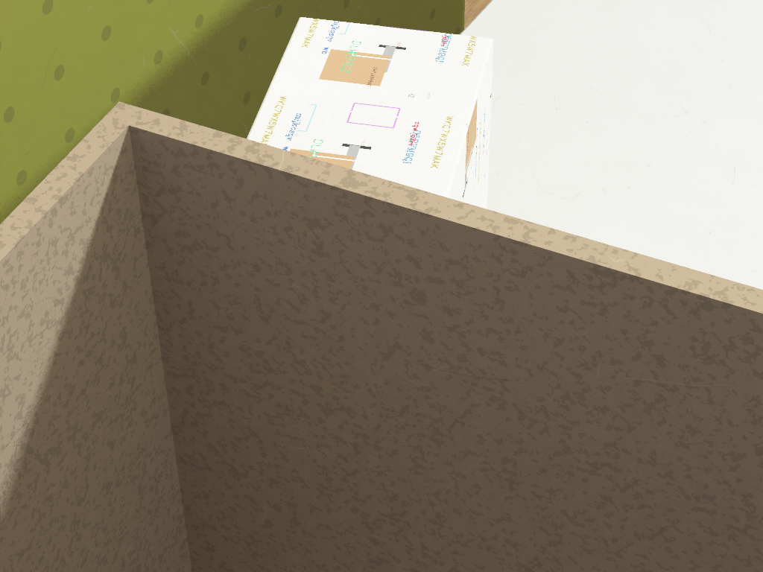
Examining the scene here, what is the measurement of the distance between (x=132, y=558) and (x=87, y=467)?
2.28 inches

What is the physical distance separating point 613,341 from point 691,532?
67mm

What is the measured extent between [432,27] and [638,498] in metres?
1.134

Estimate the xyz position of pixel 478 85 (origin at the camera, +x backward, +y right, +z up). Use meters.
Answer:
(-0.518, 0.030, 0.061)

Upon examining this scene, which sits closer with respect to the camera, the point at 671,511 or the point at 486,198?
the point at 671,511

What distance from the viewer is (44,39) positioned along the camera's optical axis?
1041 mm

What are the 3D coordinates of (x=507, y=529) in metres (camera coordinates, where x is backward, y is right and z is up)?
(-0.494, 0.037, -0.070)

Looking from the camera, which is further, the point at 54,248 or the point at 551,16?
the point at 551,16

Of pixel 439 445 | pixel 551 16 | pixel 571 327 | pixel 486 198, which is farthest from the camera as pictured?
pixel 551 16

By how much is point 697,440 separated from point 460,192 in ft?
0.372

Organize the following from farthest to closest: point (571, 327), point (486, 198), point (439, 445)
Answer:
1. point (486, 198)
2. point (439, 445)
3. point (571, 327)

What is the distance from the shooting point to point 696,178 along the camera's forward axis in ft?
2.565

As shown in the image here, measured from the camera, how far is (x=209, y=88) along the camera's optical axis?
1238 mm

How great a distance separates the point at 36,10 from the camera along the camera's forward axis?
1025 millimetres

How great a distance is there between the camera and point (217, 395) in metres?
0.515

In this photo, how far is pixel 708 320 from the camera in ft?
1.340

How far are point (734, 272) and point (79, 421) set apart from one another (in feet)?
1.154

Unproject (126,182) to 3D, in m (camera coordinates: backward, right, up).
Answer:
(-0.463, -0.069, 0.028)

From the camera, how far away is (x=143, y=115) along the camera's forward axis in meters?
0.459

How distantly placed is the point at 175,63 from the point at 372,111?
27.48 inches

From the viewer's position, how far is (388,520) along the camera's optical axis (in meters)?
0.517

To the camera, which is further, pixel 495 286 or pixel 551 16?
pixel 551 16

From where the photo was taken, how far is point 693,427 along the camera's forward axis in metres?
0.434
